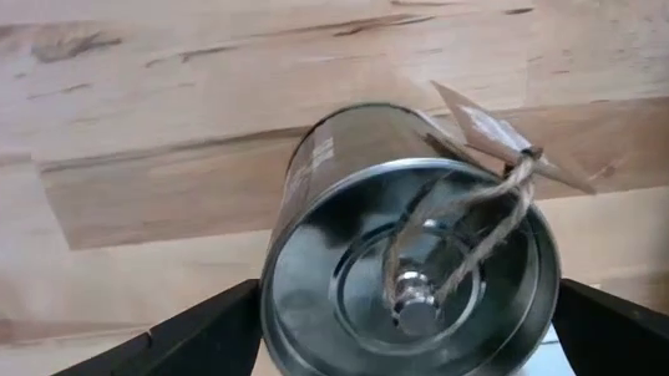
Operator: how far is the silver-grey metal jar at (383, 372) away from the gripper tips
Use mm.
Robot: 23 mm
